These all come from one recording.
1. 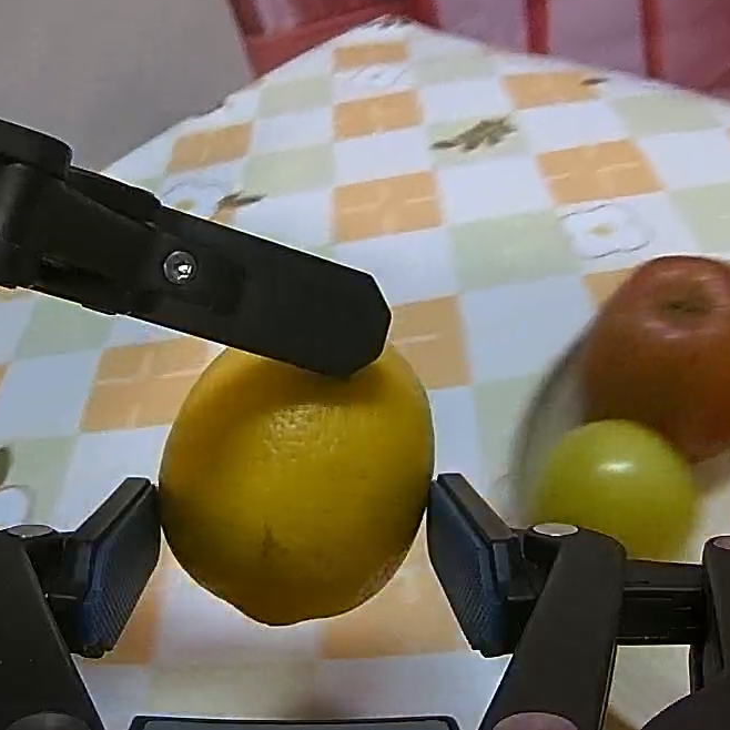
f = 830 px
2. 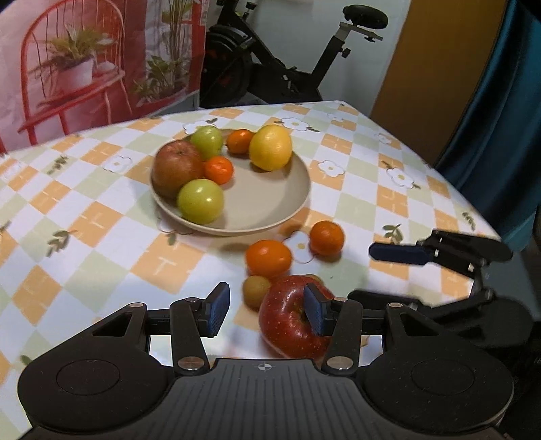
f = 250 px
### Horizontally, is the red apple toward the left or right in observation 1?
right

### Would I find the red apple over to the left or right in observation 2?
left

